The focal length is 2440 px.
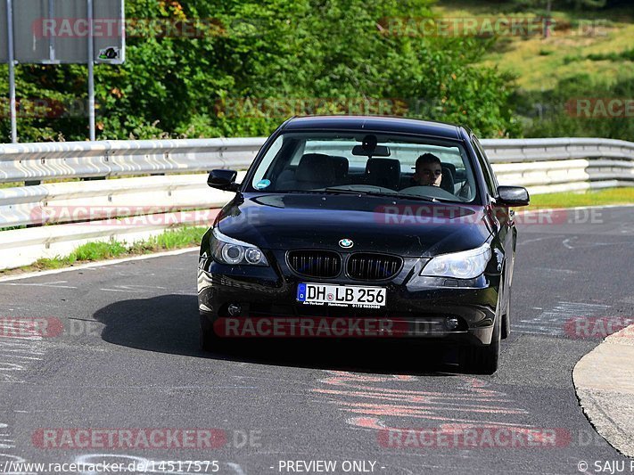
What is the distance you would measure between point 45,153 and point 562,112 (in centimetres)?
5129

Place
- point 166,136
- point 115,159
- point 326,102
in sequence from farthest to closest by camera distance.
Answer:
1. point 326,102
2. point 166,136
3. point 115,159

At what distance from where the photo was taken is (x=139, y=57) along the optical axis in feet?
159

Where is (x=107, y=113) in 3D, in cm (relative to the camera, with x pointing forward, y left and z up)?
(4861, 417, 246)

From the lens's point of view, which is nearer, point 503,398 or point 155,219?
point 503,398

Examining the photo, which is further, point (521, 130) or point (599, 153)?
point (521, 130)

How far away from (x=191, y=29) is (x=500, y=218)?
33906 millimetres

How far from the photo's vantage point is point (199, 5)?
50.9m

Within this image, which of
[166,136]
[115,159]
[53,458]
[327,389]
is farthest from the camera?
[166,136]

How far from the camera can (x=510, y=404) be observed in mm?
12746

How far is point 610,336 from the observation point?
17.3 m

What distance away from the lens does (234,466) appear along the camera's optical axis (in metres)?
9.77

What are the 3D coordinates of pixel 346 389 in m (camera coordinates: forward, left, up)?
(13.02, -0.16, -0.81)

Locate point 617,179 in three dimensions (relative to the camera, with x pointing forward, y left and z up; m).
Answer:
(53.60, -6.59, 1.27)

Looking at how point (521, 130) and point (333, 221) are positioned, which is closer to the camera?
point (333, 221)

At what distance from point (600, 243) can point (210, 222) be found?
5.27m

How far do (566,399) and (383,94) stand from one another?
5053 centimetres

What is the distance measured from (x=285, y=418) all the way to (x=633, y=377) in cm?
376

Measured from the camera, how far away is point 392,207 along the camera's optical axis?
50.2 feet

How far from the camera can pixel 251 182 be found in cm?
1650

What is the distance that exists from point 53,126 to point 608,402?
35.3 meters

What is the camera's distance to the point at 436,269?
13818 millimetres

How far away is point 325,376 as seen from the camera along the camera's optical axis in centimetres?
1363
